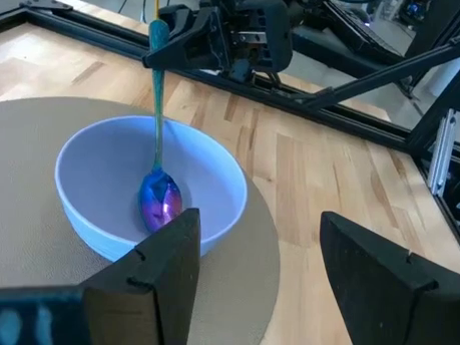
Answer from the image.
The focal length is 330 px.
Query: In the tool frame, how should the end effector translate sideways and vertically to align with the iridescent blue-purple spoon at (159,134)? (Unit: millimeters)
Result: It's 85 millimeters left and 24 millimeters down in the gripper's frame.
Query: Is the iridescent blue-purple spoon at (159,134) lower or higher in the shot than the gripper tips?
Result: The iridescent blue-purple spoon at (159,134) is higher in the shot.
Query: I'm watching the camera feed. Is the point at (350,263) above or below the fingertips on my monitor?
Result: The point at (350,263) appears below the fingertips in the picture.
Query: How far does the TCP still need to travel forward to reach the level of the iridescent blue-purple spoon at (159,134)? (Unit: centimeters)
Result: Estimated 21.4 centimeters.
